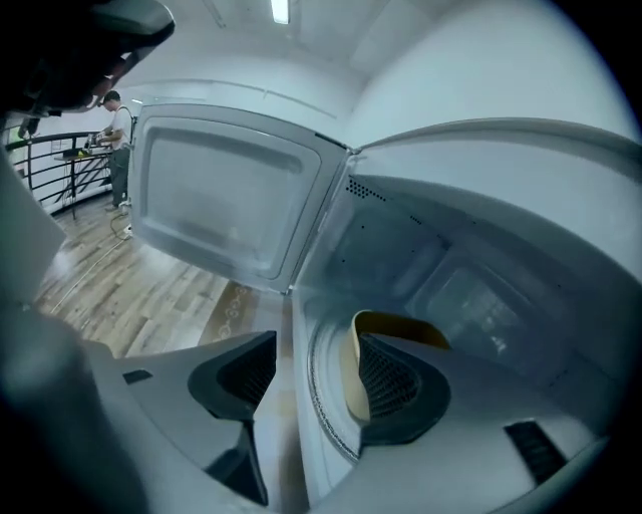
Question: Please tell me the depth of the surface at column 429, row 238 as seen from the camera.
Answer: 24.2 cm.

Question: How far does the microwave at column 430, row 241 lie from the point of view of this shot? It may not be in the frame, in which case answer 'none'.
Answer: 24.7 cm.

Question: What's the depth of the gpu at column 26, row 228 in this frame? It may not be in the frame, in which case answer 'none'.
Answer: none

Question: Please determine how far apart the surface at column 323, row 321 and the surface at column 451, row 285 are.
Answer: 27.9 cm.

